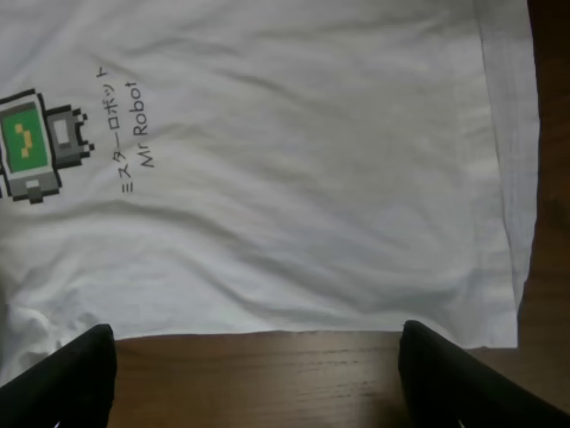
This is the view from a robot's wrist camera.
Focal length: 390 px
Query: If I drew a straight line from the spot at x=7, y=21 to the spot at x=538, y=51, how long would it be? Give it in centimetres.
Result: Approximately 45.0 centimetres.
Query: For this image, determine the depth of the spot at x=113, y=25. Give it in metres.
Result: Approximately 0.322 metres.
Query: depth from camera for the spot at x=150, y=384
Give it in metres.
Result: Approximately 0.376 metres.
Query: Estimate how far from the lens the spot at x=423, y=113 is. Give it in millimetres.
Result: Approximately 266 millimetres.
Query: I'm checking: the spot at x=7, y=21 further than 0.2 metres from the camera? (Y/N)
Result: Y.
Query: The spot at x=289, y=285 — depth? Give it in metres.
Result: Approximately 0.314 metres.
